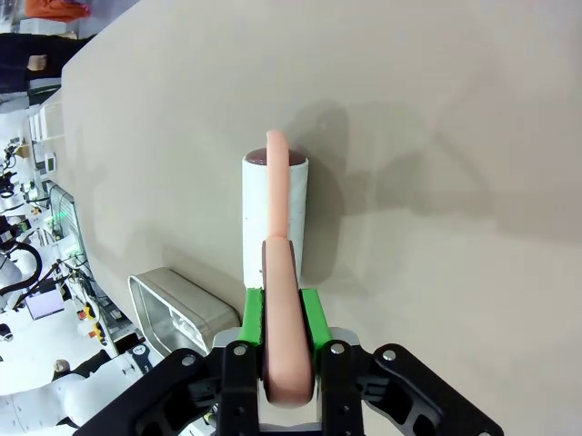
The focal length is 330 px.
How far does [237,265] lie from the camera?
32.2 cm

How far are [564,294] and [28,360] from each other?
440.4 centimetres

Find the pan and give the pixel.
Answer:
(167, 308)

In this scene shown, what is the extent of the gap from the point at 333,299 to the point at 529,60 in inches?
8.41

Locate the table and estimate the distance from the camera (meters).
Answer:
(455, 136), 0.161 meters

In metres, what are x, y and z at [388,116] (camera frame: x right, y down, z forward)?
(0.058, -0.064, 0.183)

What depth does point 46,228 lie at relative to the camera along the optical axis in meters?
2.03

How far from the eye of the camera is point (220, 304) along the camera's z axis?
35.0 cm

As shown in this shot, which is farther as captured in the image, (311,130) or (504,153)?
(311,130)

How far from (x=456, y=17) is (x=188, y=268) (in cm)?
37.4

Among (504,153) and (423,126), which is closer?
(504,153)

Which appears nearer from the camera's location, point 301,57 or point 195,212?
point 301,57

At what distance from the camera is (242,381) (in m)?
0.09

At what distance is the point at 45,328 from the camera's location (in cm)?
305.6

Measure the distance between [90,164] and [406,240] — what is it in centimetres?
60.9

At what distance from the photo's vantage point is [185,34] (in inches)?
10.95

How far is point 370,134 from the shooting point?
19.4 centimetres

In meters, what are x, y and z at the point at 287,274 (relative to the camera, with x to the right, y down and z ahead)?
(-0.002, 0.023, 0.144)

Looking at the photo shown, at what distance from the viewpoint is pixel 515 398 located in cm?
16.9

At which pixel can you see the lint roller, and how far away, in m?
[272, 213], 0.172 m
